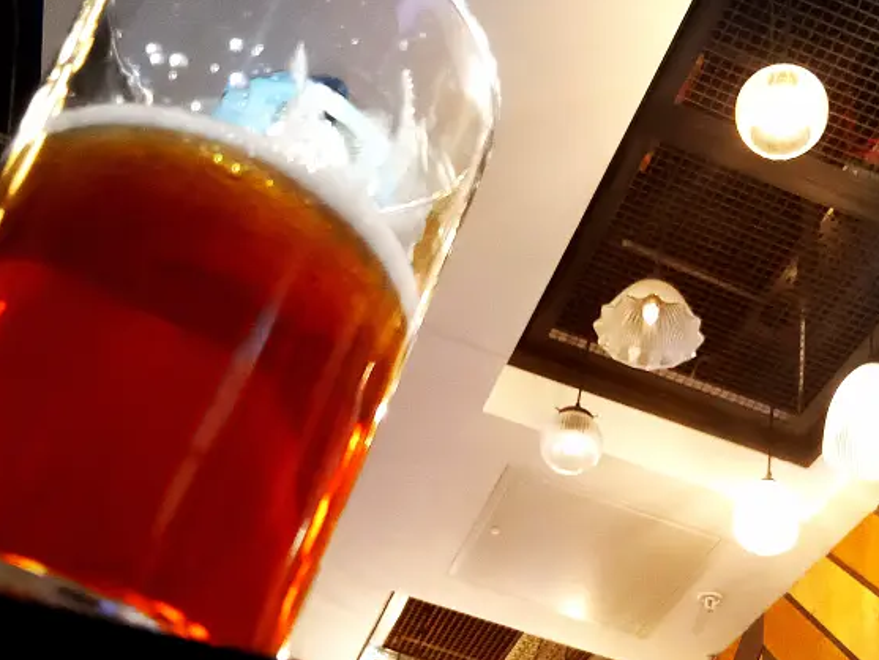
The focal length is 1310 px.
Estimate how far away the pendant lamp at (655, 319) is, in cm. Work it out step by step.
Edge pixels: (593, 324), (700, 324)
Actual size: about 23.7 cm
Size in the image = 700 - 593 = 107 px
Distance = focal length * actual size / size in the image = 1310 * 23.7 / 107 = 290.2 cm
